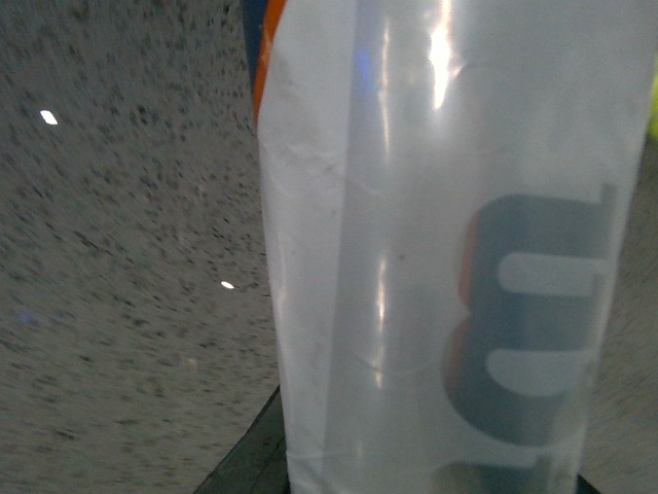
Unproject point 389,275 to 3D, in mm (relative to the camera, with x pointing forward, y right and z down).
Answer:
(63, 9, 4)

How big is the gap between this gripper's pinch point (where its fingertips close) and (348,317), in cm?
4.0

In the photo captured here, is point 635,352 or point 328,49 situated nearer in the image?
point 328,49

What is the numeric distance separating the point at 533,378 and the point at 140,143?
0.464 ft

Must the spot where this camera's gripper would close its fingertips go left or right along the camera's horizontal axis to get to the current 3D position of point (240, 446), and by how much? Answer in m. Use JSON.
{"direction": "left", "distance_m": 0.021}

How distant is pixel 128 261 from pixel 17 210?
0.122ft

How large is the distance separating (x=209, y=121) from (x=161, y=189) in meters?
0.032

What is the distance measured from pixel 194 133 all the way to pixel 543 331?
0.436ft

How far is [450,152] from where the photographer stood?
0.216 feet

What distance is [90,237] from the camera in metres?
0.143

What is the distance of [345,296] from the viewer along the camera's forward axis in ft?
0.206

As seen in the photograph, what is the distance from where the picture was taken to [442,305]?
0.065m

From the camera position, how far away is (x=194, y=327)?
0.523ft

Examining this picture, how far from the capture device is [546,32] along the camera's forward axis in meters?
0.074

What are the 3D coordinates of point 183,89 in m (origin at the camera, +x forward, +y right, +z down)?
(0.151, -0.054, -0.060)

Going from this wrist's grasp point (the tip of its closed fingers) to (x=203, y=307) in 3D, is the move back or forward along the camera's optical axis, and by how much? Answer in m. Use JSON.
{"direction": "forward", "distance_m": 0.060}

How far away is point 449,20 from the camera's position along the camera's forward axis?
6.3cm

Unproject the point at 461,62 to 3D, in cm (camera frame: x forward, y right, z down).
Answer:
(6.4, 2.1, -3.0)

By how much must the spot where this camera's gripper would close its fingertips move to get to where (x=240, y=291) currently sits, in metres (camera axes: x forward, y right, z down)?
(0.065, -0.044, -0.006)

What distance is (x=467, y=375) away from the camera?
6.7 centimetres

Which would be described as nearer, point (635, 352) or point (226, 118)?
point (226, 118)

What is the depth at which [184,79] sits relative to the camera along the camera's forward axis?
15.1cm

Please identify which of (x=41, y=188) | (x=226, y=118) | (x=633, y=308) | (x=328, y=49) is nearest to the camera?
(x=328, y=49)

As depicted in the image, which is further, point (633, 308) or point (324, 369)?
point (633, 308)

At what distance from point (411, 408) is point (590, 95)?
0.084 meters

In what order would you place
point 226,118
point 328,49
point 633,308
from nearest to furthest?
point 328,49 → point 226,118 → point 633,308
